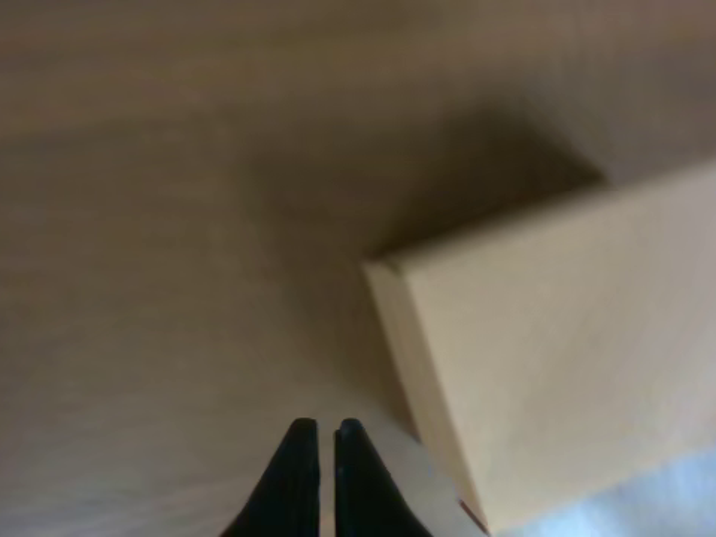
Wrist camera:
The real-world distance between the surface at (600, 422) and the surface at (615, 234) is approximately 3.7 inches.
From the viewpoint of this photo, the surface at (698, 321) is 9.9 inches away.
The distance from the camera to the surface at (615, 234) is 9.6 inches.
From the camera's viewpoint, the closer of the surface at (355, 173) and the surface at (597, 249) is the surface at (597, 249).
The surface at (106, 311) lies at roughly 11.8 inches from the camera.
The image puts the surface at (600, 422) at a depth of 9.5 inches.
